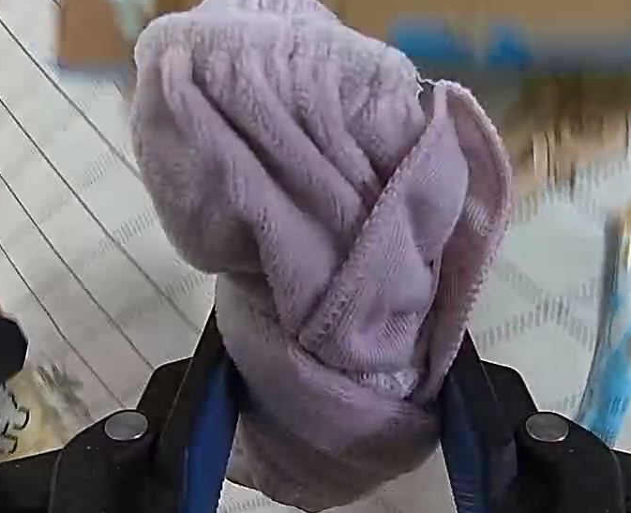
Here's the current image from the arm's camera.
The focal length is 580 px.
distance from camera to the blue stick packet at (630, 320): 27.9cm
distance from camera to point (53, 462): 7.8cm
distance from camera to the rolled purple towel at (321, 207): 8.7cm
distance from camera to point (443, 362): 9.9cm
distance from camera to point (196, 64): 8.0cm
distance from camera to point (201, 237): 9.0cm
